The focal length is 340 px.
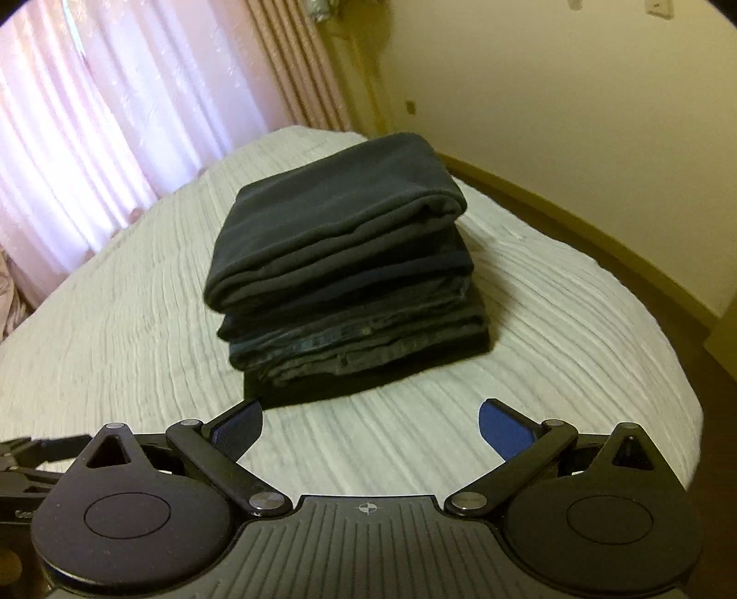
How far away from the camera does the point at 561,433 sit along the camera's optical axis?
75 millimetres

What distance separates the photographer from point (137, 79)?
37.68 inches

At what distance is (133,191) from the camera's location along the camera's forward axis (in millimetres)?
1260

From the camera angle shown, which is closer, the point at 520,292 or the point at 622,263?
the point at 520,292

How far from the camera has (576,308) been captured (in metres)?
0.382

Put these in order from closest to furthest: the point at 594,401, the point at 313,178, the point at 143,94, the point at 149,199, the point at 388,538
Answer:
1. the point at 388,538
2. the point at 594,401
3. the point at 313,178
4. the point at 143,94
5. the point at 149,199

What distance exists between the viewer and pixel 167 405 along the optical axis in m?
0.465

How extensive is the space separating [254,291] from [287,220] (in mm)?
93

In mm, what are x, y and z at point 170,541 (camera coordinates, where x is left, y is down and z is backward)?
(31, 37, -39)

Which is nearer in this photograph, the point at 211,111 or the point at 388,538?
the point at 388,538

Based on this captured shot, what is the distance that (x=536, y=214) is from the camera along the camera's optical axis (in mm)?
1422

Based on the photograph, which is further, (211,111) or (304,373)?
(211,111)

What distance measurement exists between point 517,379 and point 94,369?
82.0cm

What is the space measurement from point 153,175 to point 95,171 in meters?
0.309

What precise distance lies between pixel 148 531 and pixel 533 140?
5.109 ft

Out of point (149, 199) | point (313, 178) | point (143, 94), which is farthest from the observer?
point (149, 199)

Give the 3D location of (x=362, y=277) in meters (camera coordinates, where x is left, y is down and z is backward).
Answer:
(-0.004, -0.036, -0.338)

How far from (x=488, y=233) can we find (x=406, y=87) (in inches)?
57.12

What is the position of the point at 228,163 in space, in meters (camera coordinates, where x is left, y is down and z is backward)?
(0.465, -0.538, -1.055)

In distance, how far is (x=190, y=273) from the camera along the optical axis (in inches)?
27.14

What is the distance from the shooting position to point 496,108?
117.5 centimetres

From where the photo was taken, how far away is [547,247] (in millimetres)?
467

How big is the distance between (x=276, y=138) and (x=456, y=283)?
1.026 m
